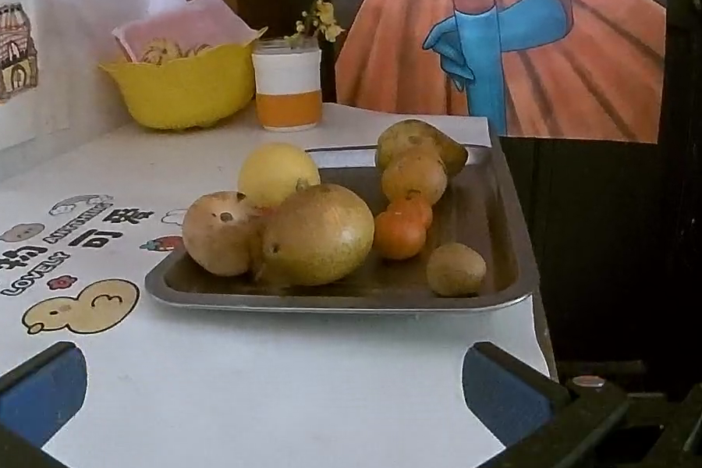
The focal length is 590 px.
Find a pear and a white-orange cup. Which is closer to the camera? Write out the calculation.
Pear: at (317, 237), depth ≈ 29.5 cm
White-orange cup: at (287, 72), depth ≈ 67.1 cm
Comparison: 29.5 < 67.1
Answer: pear
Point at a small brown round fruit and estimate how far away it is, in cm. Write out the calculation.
Pixel: (221, 223)
Endpoints: (220, 192), (220, 275)
Apparent size = 275 − 192 = 83 px
Real size ≈ 4.9 cm
Depth = focal length × real size / apparent size = 590 × 4.9 / 83 = 34.8 cm
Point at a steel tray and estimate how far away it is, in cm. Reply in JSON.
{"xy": [477, 213], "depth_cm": 39.0}
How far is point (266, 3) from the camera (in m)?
0.93
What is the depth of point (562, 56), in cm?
89.1
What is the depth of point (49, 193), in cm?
52.3
